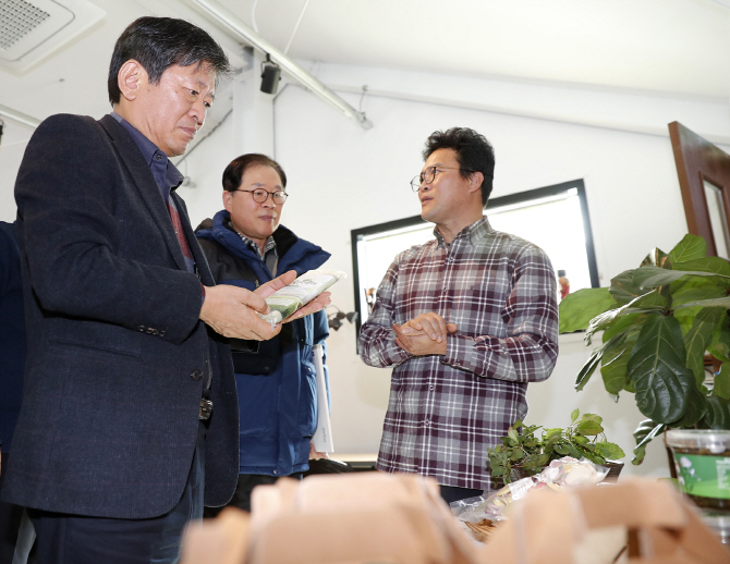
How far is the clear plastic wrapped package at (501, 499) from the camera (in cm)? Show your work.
Opposite edges: (466, 525), (606, 467)
Real size ≈ 24.8 cm
Size in pixels = √((606 − 466)² + (525 − 467)²) = 152 px
Focal length ≈ 600 px
Distance = focal length × real size ÷ size in pixels = 600 × 24.8 ÷ 152 = 97.9 cm
